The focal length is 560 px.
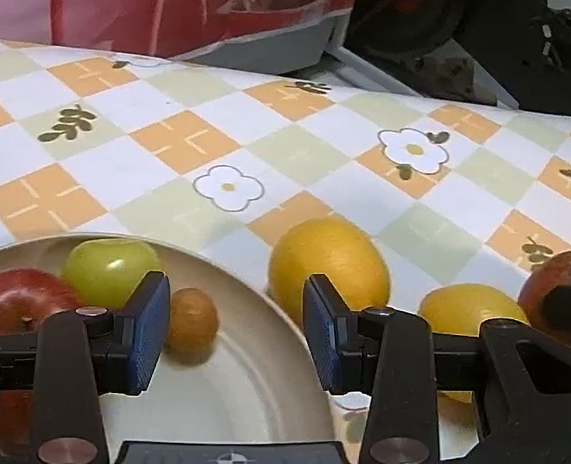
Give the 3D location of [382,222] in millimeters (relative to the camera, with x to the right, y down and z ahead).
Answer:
(62, -6, 359)

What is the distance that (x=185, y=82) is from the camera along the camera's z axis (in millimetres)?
431

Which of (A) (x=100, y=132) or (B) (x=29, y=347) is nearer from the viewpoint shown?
(B) (x=29, y=347)

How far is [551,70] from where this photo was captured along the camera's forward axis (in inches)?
46.01

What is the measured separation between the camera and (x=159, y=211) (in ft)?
1.069

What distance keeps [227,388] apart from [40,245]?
11.2 cm

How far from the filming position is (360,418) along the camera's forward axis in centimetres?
25.8

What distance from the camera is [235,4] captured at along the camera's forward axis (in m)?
1.023

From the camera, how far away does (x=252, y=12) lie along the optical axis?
1.073m

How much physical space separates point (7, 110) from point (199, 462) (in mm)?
370

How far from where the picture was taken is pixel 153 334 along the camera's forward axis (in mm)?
122

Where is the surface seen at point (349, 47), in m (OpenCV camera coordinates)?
(0.180, -0.496, 1.470)

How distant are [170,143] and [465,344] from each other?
0.301m

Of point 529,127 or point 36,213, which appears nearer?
point 36,213

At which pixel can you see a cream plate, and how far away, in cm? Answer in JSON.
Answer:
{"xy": [268, 387], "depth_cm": 25.0}

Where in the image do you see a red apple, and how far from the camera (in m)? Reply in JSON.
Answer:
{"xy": [15, 304], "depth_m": 0.187}

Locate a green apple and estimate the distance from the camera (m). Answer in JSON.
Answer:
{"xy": [109, 268], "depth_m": 0.232}

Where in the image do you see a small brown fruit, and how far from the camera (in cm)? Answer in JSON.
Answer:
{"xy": [192, 319], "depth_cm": 24.5}

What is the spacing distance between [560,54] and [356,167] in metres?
0.991

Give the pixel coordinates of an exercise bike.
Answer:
(536, 43)

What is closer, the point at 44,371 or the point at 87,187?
the point at 44,371

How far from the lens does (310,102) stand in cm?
44.7

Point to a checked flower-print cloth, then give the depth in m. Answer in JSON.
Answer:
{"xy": [170, 134], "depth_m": 0.378}
